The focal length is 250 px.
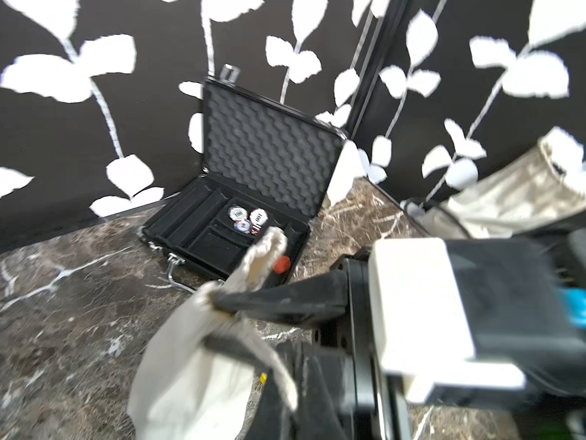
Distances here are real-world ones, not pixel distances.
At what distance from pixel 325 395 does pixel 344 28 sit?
73.0cm

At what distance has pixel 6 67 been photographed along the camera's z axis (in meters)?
0.322

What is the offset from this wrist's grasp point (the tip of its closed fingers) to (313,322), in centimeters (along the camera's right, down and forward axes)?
(1.2, 0.9, 5.3)

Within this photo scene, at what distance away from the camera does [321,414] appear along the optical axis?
0.062 m

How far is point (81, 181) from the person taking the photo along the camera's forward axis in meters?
0.469

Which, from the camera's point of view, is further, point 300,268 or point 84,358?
point 300,268

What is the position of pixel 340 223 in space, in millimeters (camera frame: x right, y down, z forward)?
(122, 7, 638)

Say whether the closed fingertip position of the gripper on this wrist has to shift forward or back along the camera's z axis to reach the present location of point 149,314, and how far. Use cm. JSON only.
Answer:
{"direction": "forward", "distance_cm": 31.7}

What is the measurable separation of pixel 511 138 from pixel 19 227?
1.006 metres

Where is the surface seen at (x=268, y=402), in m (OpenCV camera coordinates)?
(-0.006, 0.045, 0.066)

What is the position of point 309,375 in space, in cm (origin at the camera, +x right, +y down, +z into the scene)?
(0.5, 4.4, 7.5)

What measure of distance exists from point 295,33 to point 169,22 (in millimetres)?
262

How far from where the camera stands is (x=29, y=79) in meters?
0.341

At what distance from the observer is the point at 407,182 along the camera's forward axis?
0.767 metres

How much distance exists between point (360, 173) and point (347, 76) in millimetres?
273

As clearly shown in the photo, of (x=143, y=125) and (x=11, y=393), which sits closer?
(x=11, y=393)

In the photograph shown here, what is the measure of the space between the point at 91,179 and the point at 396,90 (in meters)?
0.777

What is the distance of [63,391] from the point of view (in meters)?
0.333

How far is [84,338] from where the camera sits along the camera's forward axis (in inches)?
14.73

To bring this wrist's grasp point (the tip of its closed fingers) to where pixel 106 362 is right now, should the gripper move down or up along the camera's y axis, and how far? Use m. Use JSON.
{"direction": "down", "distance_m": 0.144}

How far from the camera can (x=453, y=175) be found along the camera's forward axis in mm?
657

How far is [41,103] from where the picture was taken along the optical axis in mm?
366

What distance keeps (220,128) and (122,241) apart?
0.290 m

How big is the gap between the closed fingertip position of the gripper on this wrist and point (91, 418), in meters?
0.392
